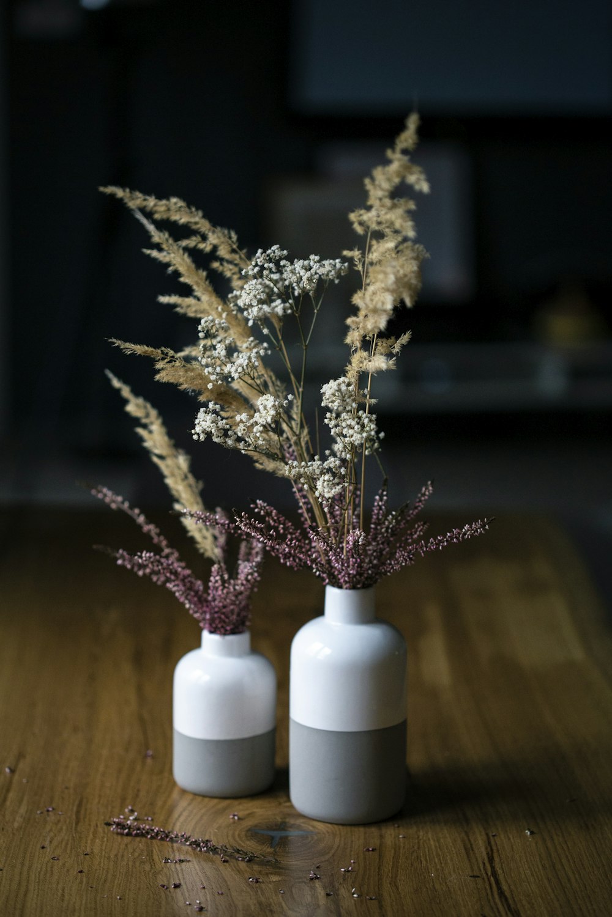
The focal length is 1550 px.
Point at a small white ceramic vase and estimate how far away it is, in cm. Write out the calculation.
Pixel: (347, 713)
Endpoints: (346, 823), (347, 590)
Size in pixels = sqrt((347 - 346)^2 + (823 - 590)^2) = 233 px
Real size ≈ 15.0 cm
Distance from the camera = focal length * real size / size in pixels = 1550 * 15.0 / 233 = 99.8 cm
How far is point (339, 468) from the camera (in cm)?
96.4
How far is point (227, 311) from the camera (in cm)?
99.6
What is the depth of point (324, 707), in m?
0.995
